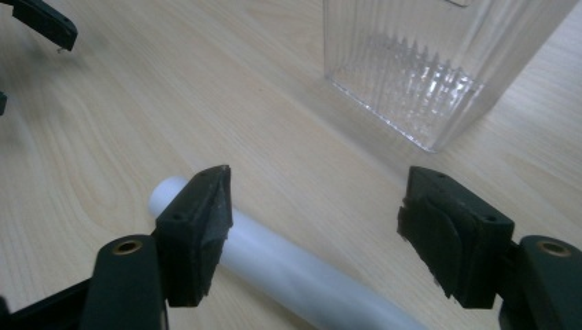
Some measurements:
What is the depth value of the tube located at (288, 268)?
Answer: 0.127 m.
Can you see whether the point at (139, 145) or the point at (438, 47) is farther from the camera?
Answer: The point at (139, 145).
Where along the depth axis is the point at (176, 245), counting from the camera?
Answer: 0.065 m.
Estimate the distance between the camera and the point at (371, 187).
Answer: 0.169 m.
